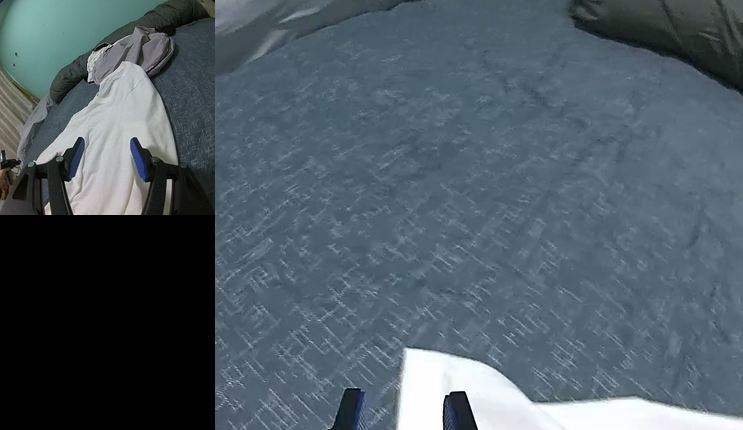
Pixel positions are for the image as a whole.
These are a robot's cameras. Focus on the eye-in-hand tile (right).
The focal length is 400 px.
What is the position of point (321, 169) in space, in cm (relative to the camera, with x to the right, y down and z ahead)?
(-13.7, -4.4, 33.6)

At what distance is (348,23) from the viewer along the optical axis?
559mm

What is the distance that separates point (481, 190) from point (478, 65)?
0.24 m

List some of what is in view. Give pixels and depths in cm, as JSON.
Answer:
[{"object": "blue bed cover", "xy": [370, 177], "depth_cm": 33.9}, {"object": "dark rolled duvet", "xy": [695, 13], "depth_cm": 57.2}]

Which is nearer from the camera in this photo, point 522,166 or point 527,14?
point 522,166

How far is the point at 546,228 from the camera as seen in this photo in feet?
1.09

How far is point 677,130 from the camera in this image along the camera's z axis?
0.51 meters

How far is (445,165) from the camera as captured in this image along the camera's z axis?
36.3 centimetres

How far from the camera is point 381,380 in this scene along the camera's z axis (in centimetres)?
22.2

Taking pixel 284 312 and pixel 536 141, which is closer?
pixel 284 312

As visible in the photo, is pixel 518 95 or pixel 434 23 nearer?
pixel 518 95

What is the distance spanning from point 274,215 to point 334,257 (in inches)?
2.72

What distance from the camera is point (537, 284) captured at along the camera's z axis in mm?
294

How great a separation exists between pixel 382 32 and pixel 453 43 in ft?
0.35

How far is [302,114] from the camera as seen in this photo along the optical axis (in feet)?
1.27

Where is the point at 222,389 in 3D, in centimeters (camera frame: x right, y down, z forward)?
(-15.9, 10.5, 19.5)

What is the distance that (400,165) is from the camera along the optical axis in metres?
0.35

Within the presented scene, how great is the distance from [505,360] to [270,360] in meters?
0.15
